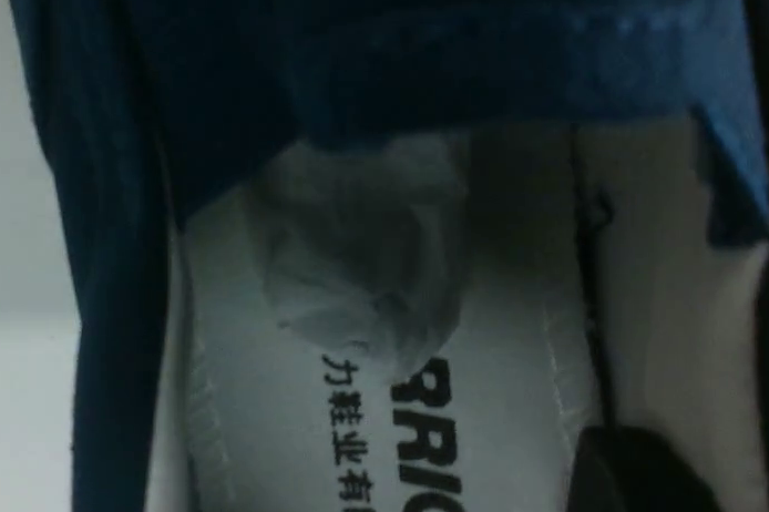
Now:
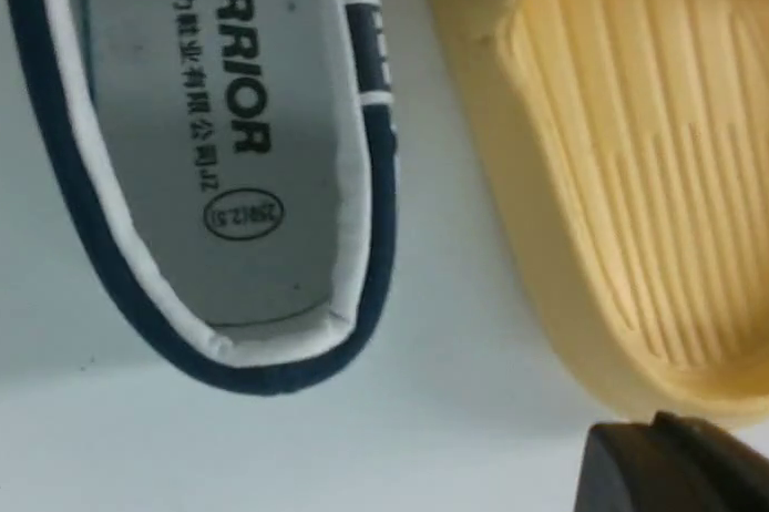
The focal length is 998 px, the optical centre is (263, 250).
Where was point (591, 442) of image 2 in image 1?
on the gripper
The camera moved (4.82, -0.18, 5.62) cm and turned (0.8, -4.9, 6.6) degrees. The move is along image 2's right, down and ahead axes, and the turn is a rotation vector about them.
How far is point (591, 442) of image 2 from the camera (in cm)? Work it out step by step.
In image 1: it moves with the camera, so can't triangulate
Depth by eye ≈ 11.3 cm
